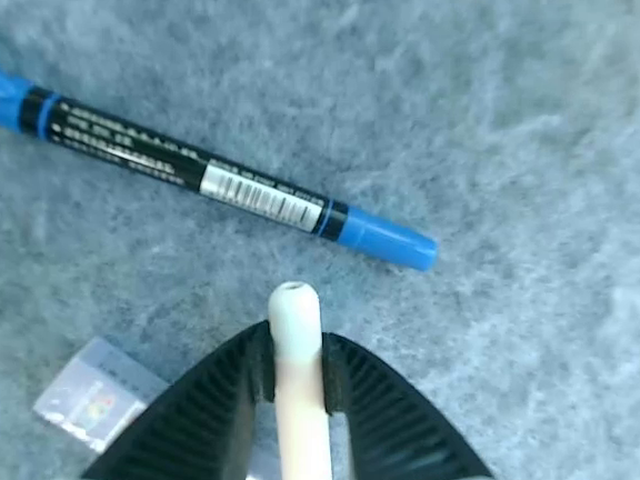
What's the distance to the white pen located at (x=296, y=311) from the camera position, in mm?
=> Approx. 114 mm.
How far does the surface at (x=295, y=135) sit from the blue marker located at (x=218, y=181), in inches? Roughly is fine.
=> Approx. 1 in.
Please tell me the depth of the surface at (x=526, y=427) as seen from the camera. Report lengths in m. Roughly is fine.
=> Approx. 0.14 m.
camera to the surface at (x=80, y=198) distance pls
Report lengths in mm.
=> Approx. 120 mm.
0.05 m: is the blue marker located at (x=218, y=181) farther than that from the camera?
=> Yes.
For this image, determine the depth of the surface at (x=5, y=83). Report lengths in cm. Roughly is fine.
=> Approx. 11 cm.
